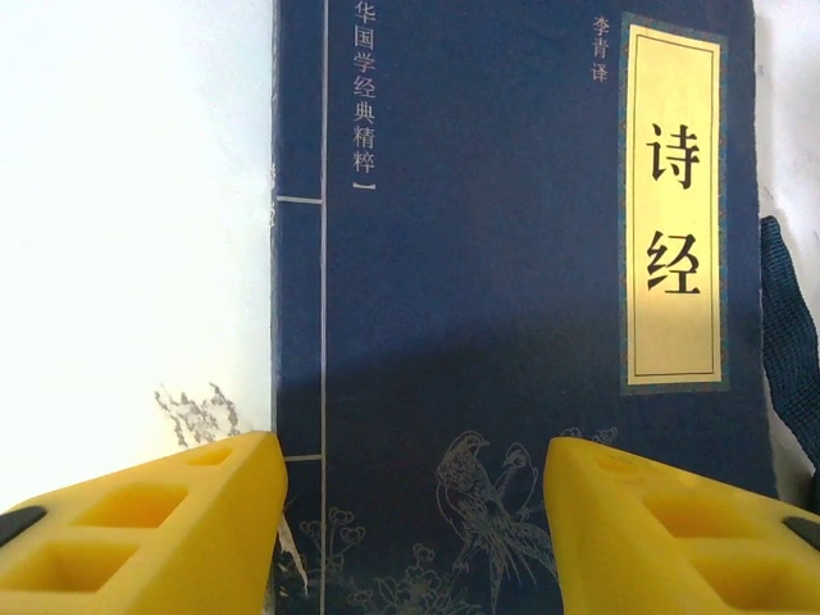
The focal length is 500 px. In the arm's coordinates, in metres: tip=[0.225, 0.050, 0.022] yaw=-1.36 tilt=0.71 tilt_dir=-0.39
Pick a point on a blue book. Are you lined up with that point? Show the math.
Blue book: pixel (516, 246)
Spot straight below the gripper: (399, 454)
Offset right in the picture: about 0.027 m
Offset up in the picture: about 0.044 m
Picture right, in the arm's axes = (cos(yaw), sin(yaw)) = (cos(-1.36), sin(-1.36)) = (0.209, -0.978)
Picture up, in the arm's axes = (-sin(yaw), cos(yaw)) = (0.978, 0.209)
Move = offset right * picture right + offset up * picture up = 0.027 * (0.209, -0.978) + 0.044 * (0.978, 0.209) = (0.049, -0.017) m
New position = tip + move = (0.225, 0.050) + (0.049, -0.017) = (0.274, 0.033) m
Distance to move = sqrt(0.049^2 + (-0.017)^2) = 0.052 m
Lined up (within 0.02 m)? 0.052 >= 0.02, so no
